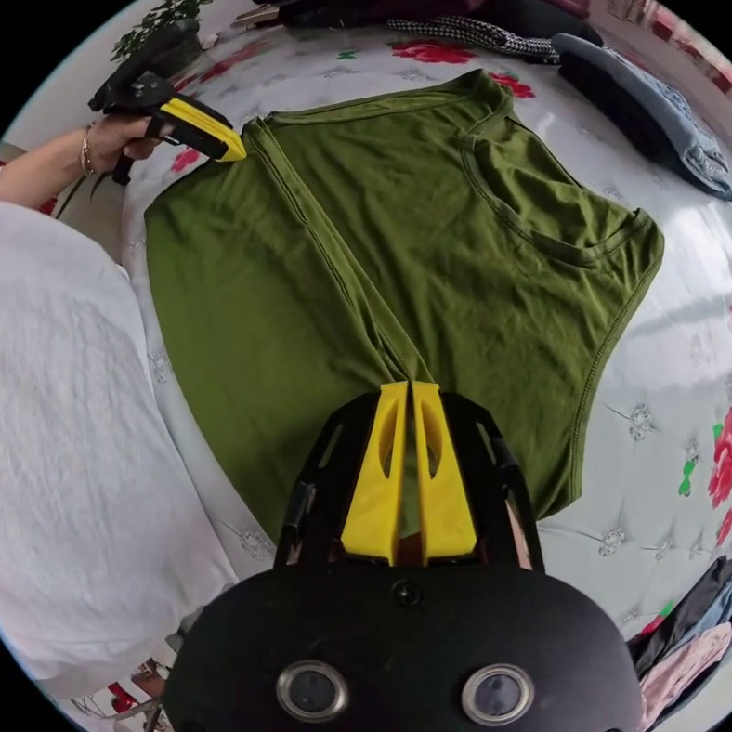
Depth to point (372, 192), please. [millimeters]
187 millimeters
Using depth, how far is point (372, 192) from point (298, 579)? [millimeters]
234 millimeters
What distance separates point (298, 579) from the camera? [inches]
1.7 inches
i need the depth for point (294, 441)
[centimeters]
17.6 centimeters
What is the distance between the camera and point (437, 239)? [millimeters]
172 millimeters
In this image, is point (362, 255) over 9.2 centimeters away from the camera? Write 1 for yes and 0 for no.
1
